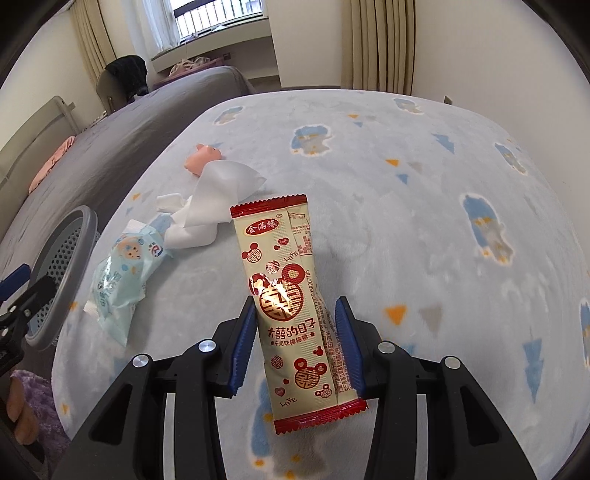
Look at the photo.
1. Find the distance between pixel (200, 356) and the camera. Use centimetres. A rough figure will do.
7 centimetres
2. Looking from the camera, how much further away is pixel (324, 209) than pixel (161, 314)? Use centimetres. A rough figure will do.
4 centimetres
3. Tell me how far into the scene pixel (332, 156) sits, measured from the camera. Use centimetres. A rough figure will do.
24 centimetres
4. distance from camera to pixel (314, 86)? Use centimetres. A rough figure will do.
151 centimetres
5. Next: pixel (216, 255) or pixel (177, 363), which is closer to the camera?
pixel (177, 363)
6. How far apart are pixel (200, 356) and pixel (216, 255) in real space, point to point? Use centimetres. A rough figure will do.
12 centimetres
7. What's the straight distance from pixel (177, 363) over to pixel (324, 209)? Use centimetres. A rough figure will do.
17 centimetres
